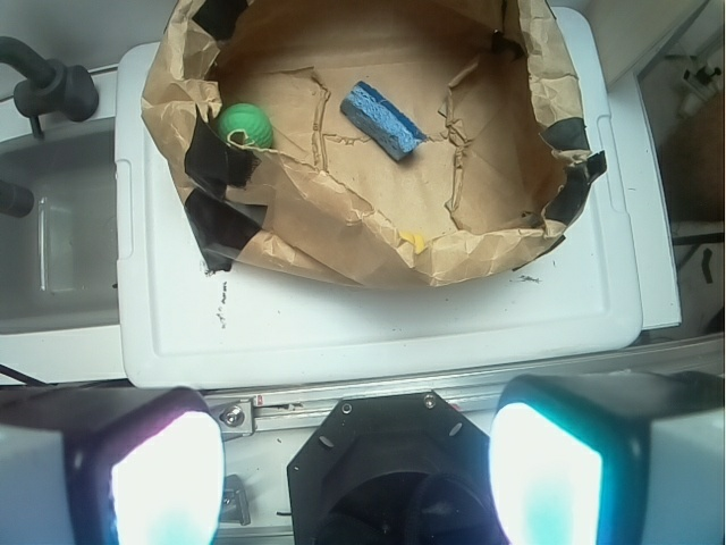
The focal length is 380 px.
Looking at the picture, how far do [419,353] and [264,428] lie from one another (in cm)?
13.1

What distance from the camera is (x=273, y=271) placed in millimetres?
293

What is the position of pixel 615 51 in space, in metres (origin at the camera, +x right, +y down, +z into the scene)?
(0.227, -0.190, 0.286)

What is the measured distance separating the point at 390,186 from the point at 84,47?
29.9 centimetres

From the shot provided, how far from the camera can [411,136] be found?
275 millimetres

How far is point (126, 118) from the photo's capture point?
0.31 metres

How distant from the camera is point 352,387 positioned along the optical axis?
0.933 feet

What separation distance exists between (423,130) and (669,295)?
0.24m

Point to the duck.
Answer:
(412,241)

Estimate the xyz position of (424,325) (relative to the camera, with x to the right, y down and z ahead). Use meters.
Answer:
(0.061, 0.036, 0.287)

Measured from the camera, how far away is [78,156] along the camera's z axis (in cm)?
31.1

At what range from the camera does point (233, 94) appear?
30.7cm

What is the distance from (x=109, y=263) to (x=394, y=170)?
246mm

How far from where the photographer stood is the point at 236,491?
271 millimetres

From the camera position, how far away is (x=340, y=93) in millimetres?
306
